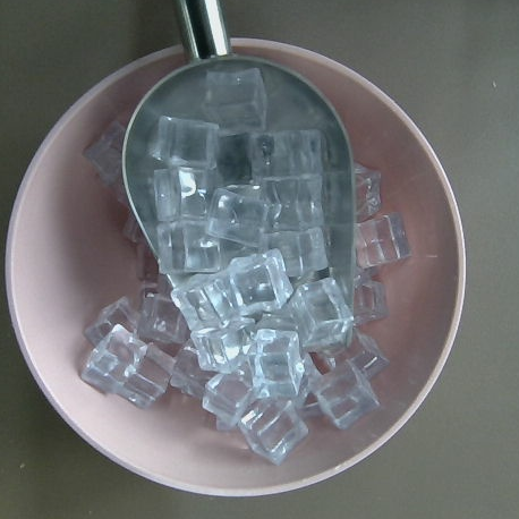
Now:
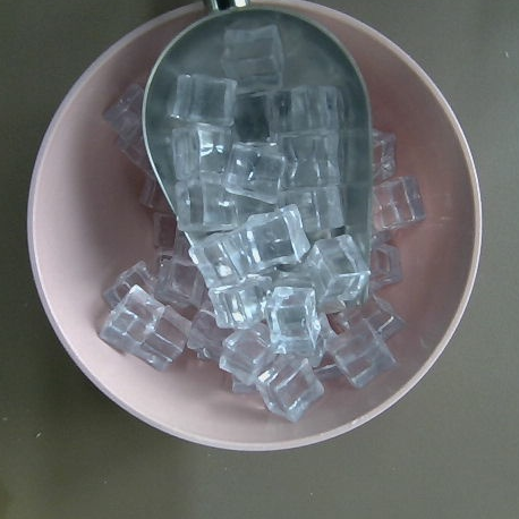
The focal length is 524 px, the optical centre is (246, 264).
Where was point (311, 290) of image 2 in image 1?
[294, 334]
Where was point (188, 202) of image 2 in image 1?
[170, 244]
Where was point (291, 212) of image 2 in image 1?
[274, 258]
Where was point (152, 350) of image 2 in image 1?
[134, 389]
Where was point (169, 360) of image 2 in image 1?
[152, 399]
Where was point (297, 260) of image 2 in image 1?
[279, 305]
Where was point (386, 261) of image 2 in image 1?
[372, 297]
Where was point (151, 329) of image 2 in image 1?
[132, 371]
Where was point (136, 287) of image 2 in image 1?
[118, 326]
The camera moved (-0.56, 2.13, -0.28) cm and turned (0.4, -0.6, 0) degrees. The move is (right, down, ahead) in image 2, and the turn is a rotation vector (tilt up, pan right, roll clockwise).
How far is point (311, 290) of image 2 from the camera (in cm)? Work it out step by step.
Match in image 1: (294, 334)
Lens distortion: small
With the camera's turn undone = (294, 334) rotated by (-0.4, 0.6, 0) degrees = (300, 338)
Parallax in y = 338 − 290 = 48 px
Pixels from centre = 338 − 264 = 74 px
Depth = (focal length × move down − pixels from centre × move ahead) ÷ parallax = (524 × 2.13 − 74 × (-0.28)) ÷ 48 = (1116.12 − (-20.72)) ÷ 48 = 1136.84 ÷ 48 = 23.7 cm
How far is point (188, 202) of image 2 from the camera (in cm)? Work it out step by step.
Match in image 1: (170, 244)
Lens distortion: small
With the camera's turn undone = (170, 244) rotated by (-0.4, 0.6, 0) degrees = (176, 248)
Parallax in y = 248 − 202 = 46 px
Pixels from centre = 248 − 264 = -16 px
Depth = (focal length × move down − pixels from centre × move ahead) ÷ parallax = (524 × 2.13 − (-16) × (-0.28)) ÷ 46 = (1116.12 − 4.48) ÷ 46 = 1111.64 ÷ 46 = 24.2 cm
